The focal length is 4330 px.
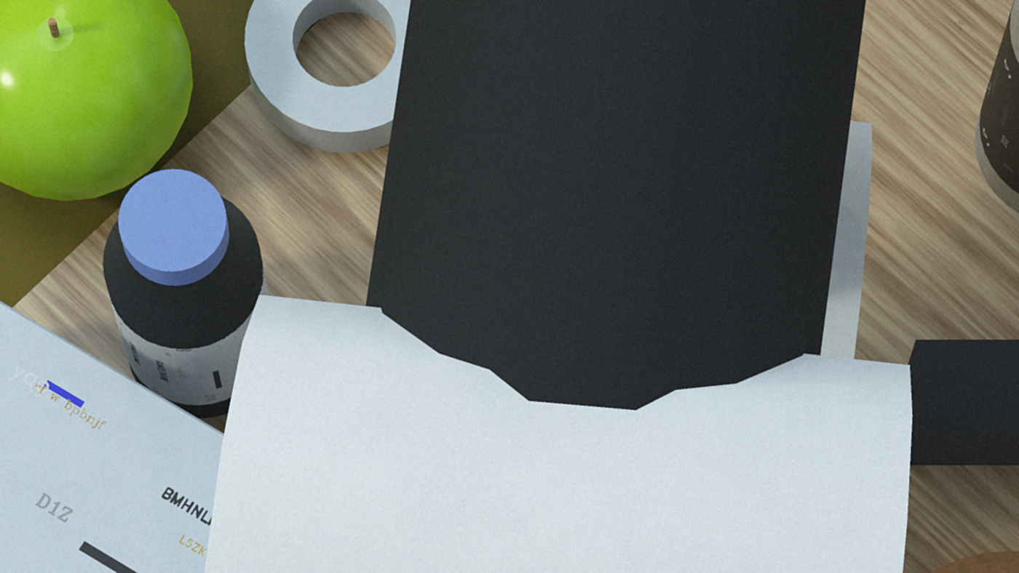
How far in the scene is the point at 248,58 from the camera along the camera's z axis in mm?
1326

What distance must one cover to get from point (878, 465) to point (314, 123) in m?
0.62

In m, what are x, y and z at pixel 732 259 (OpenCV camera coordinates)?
(0.038, -0.005, 0.736)

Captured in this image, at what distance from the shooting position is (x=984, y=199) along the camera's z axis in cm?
133.3

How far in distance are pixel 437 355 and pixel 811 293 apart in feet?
0.22

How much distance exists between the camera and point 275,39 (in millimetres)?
1328

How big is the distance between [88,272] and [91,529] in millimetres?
122

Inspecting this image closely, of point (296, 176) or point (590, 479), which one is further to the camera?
point (296, 176)

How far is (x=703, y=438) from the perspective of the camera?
72.2 centimetres

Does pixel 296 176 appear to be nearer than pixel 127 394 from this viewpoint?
No

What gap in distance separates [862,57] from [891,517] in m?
0.65

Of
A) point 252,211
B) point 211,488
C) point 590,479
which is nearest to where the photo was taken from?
point 590,479

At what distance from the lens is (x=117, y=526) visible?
1228 mm

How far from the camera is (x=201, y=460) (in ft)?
4.05

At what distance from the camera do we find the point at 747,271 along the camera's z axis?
737 millimetres

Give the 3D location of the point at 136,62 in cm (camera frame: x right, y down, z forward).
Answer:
(-11.0, -6.6, 128.1)

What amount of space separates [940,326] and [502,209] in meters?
0.60

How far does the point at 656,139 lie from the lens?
0.73 meters

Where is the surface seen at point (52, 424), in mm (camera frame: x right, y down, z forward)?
(-131, 39, 1237)

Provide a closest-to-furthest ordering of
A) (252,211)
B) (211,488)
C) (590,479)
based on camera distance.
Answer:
(590,479) < (211,488) < (252,211)

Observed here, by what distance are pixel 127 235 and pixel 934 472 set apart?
10.51 inches

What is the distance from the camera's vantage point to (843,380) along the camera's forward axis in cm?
74.0
